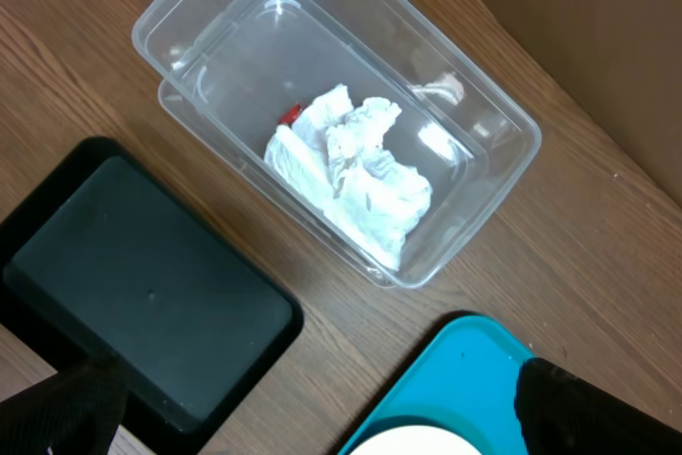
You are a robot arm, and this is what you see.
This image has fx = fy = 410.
[request] Along the approach direction, how far is the round white plate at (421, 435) past the fingertips? Answer in a sentence.
[reply] Looking down the gripper's axis, the fingertips are behind the round white plate by 8.4 in.
[request] lateral delta fingertips to the round white plate
Answer in a sentence.
[reply] The side-to-side move that centers the gripper on the round white plate is 3.9 in to the right.
[request] How far do you have to raise or lower the gripper, in its own frame, to point straight at the round white plate? Answer in a sentence.
[reply] According to the wrist camera, the round white plate sits relative to the claw's center line at 11.9 in down.
